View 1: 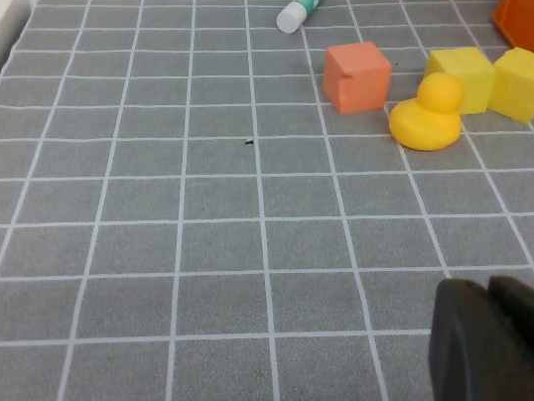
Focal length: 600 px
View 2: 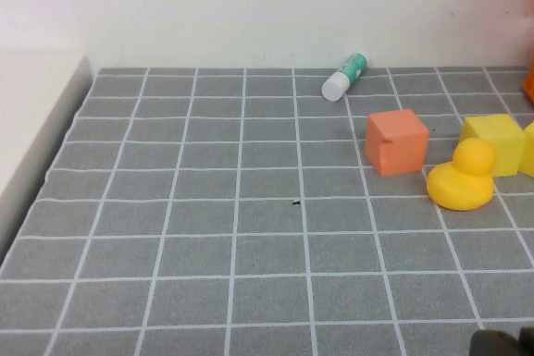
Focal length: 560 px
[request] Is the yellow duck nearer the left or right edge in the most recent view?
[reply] right
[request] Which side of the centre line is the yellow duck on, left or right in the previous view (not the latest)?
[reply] right
